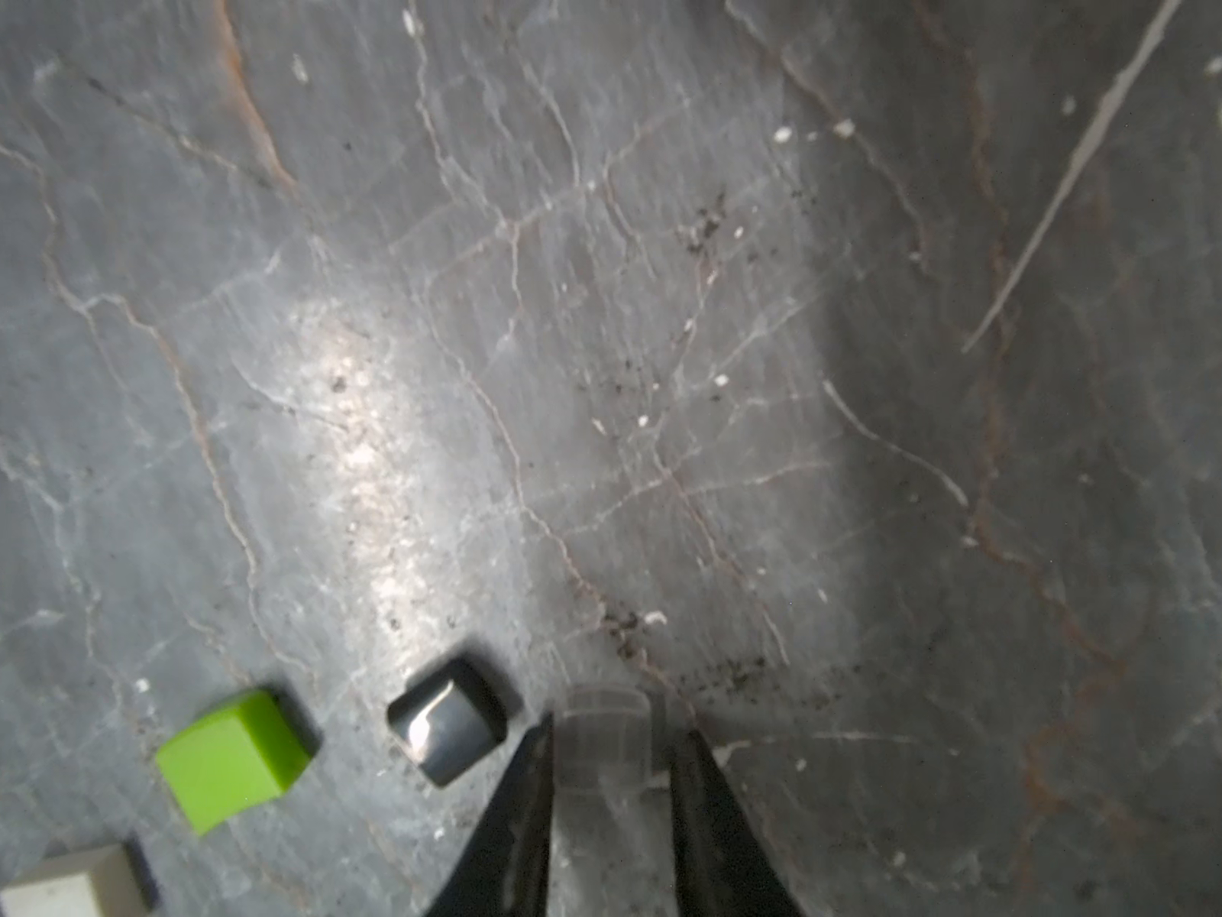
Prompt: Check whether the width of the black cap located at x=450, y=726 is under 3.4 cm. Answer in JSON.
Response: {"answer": true}

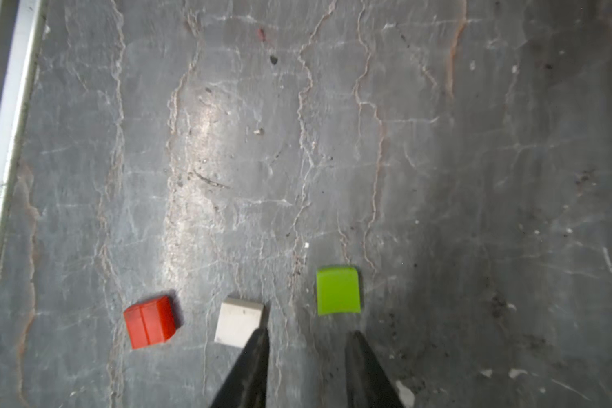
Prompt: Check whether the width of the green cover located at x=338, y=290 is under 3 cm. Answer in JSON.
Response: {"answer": true}

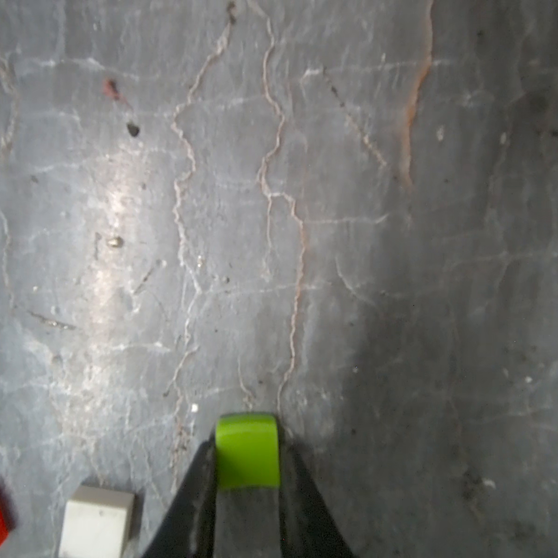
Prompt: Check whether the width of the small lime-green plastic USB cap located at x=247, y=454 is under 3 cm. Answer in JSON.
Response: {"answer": true}

